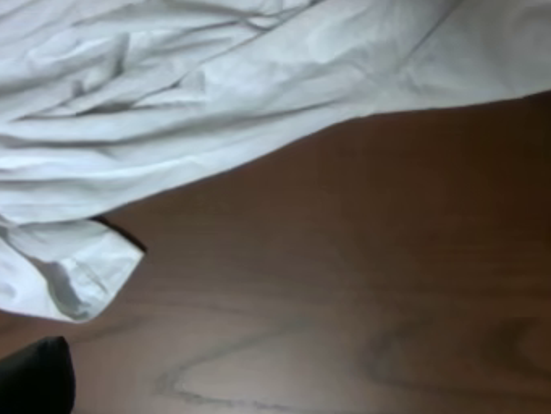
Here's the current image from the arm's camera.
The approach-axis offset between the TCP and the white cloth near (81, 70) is 29.2 centimetres.
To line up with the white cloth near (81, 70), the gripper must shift left.
